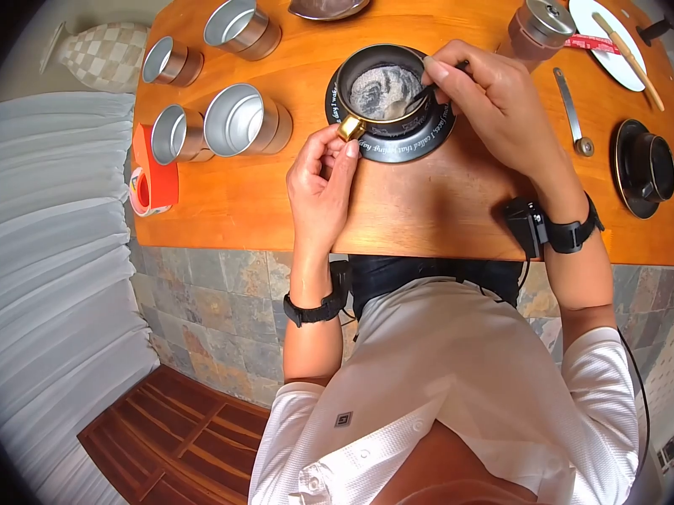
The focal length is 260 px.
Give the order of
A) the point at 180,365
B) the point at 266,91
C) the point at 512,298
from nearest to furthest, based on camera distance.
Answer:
the point at 266,91, the point at 512,298, the point at 180,365

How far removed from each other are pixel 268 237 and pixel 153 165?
8.97 inches

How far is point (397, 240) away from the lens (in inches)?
11.57

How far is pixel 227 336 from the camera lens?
1.557 metres

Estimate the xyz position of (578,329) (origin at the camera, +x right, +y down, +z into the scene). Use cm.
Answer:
(28.4, 9.1, 19.2)

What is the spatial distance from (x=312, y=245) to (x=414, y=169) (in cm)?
14.0

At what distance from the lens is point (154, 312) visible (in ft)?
6.128

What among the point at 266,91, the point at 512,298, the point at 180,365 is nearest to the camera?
the point at 266,91

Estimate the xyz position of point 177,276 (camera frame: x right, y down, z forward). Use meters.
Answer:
(-1.130, 0.166, 1.566)

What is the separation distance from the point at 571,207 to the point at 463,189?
0.128m

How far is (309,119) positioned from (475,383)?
34.6 centimetres

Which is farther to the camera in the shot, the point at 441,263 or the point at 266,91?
the point at 441,263

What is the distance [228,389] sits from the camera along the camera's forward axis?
180.8 cm

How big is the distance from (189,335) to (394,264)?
1872mm

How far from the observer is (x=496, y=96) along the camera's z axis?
116 mm

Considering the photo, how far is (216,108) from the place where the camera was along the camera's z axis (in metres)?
0.234

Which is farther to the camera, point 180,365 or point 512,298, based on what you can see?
point 180,365

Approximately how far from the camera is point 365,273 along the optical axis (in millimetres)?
533

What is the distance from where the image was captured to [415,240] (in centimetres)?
28.9

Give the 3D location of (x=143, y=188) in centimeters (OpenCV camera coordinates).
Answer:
(-34.8, -11.4, 35.3)

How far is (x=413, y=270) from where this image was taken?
473mm

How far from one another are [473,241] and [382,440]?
0.231m
